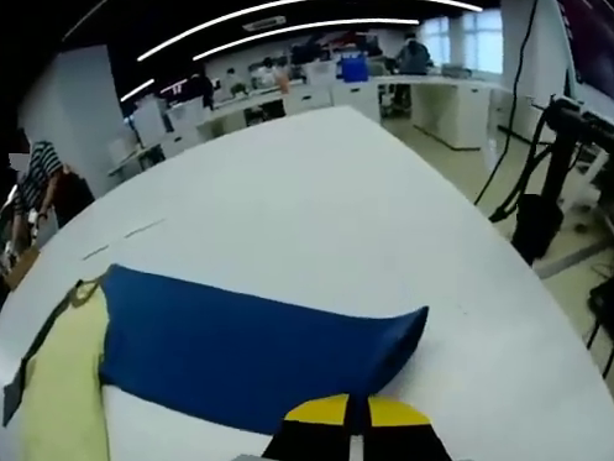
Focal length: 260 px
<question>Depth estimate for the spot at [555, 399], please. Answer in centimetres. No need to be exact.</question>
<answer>8</answer>
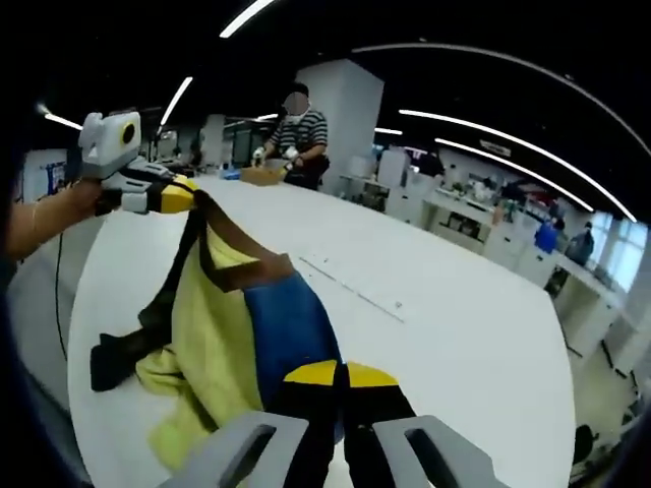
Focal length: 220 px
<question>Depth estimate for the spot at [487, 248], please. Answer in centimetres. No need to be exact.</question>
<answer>172</answer>
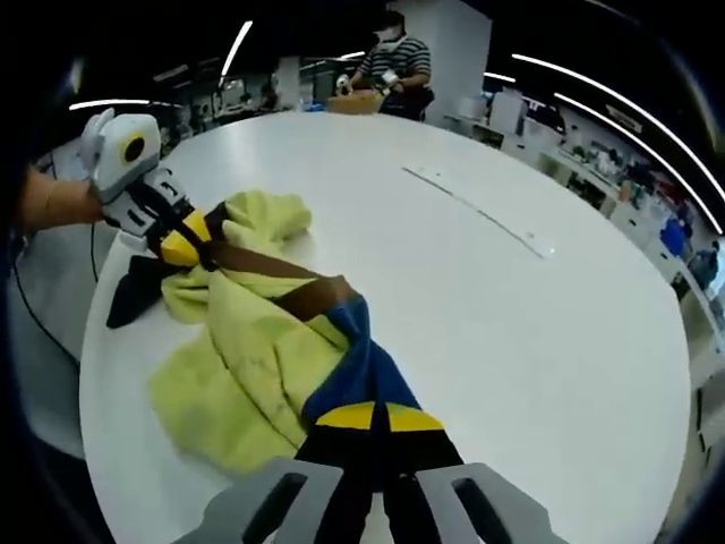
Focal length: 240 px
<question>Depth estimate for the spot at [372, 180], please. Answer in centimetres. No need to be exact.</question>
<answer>35</answer>
